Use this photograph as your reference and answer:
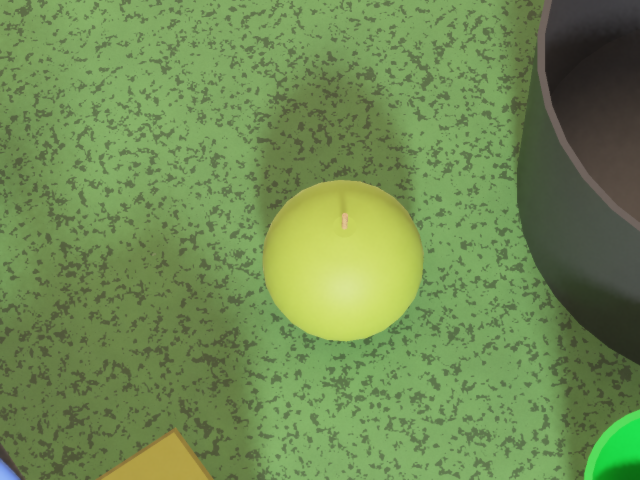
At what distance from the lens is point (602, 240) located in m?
0.796

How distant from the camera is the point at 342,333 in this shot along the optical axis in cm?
83.5

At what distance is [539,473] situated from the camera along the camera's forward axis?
842mm

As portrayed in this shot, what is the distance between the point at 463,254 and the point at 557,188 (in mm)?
89

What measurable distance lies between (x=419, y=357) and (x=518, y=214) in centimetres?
8.5

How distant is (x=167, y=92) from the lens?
3.034ft

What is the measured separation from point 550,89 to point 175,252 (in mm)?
190

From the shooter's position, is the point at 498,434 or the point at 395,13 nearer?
the point at 498,434

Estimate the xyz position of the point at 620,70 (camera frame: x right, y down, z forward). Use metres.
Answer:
(0.142, -0.080, 0.928)

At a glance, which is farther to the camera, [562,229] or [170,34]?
[170,34]

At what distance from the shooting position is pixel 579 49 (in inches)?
36.06

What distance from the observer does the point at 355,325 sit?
830 mm

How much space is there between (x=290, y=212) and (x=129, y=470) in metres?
0.149

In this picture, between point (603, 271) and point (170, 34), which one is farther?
point (170, 34)

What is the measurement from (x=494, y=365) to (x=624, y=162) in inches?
4.66

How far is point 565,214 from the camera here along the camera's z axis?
0.815 m

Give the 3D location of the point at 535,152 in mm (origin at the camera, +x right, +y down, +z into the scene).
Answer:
(91, -37, 829)

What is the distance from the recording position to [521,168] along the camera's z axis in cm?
87.6

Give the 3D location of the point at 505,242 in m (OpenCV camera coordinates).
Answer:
(0.084, 0.001, 0.891)

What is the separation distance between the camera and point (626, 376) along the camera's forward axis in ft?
2.830

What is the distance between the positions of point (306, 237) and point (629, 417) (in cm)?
16.0
